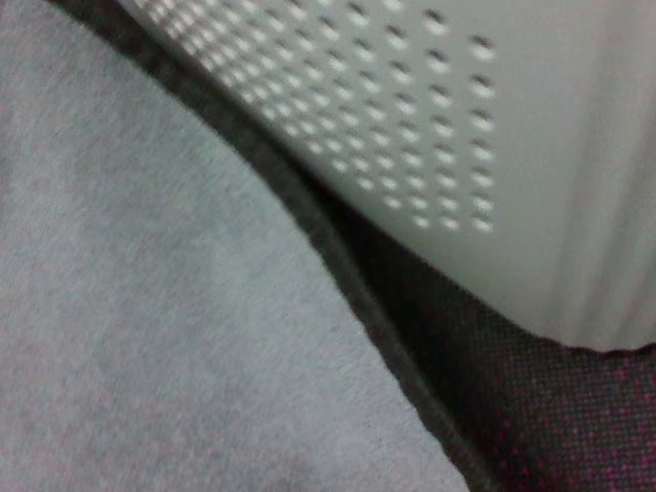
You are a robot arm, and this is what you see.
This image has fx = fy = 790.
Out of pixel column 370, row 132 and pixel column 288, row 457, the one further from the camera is pixel column 288, row 457.
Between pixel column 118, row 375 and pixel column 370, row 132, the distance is 0.12 m.
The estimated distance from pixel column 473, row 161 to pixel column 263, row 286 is 0.11 m.
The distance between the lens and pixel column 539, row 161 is 0.16 m.
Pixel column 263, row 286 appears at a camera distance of 0.27 m.
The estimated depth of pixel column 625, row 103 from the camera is 0.13 m.
